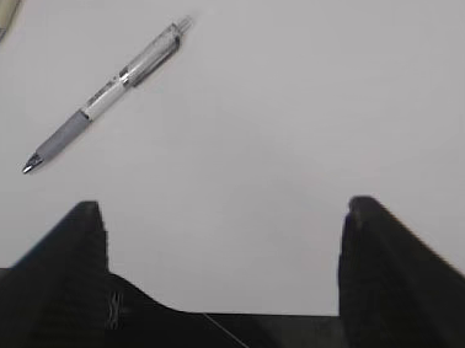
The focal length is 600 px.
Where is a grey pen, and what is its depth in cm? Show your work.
Location: (166, 44)
Opposite edges: (25, 173), (191, 22)
Apparent size = √((191 - 25)² + (173 - 22)²) = 224 px
Physical size ≈ 14.8 cm
Depth = focal length × physical size / apparent size = 600 × 14.8 / 224 = 39.6 cm
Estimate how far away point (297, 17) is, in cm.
40.4
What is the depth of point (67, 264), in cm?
9.2
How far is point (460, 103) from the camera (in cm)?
38.2
